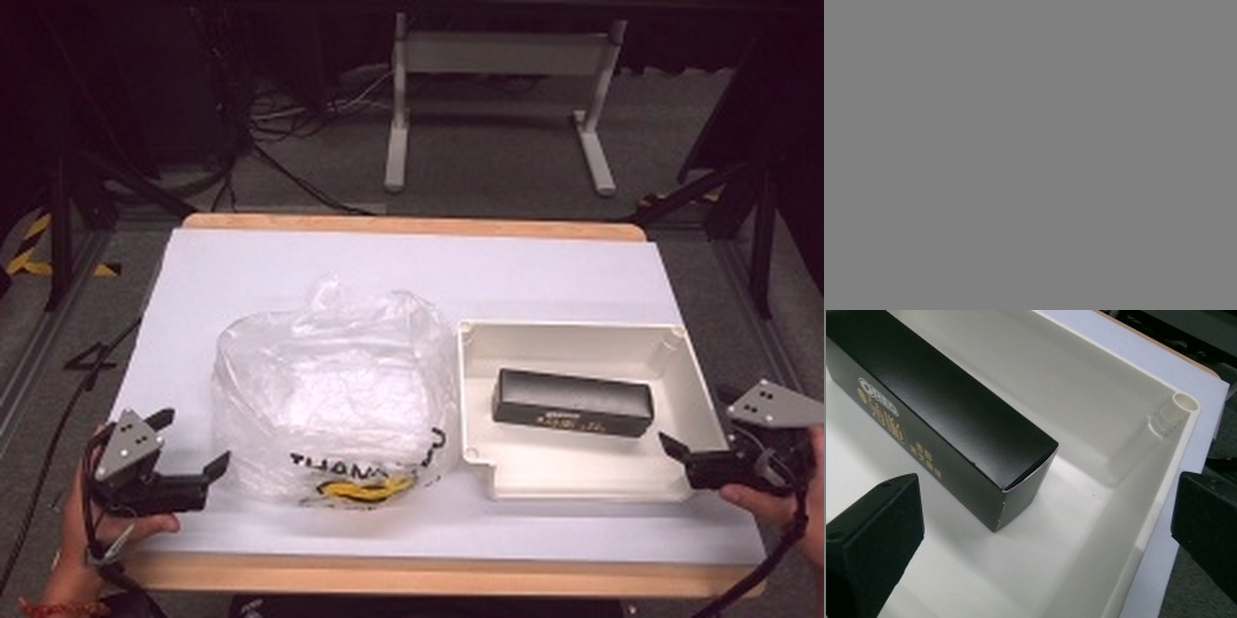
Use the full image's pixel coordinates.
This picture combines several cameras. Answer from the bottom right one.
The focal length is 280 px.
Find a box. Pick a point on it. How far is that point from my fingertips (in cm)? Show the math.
Where the fingertips would meet: pixel (1045, 480), depth ≈ 11.2 cm
Box: pixel (938, 407), depth ≈ 16.0 cm
Forward = object depth - fingertip depth = 16.0 - 11.2 = 4.8 cm
Right of the fingertips ≈ -5.7 cm
Down from the fingertips ≈ -3.9 cm
Straight-line distance = √(forward² + right² + down²) = √(4.8² + (-5.7)² + (-3.9)²) = 8.4 cm
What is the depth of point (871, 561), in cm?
6.4
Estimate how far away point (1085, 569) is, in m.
0.15
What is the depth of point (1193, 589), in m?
0.99
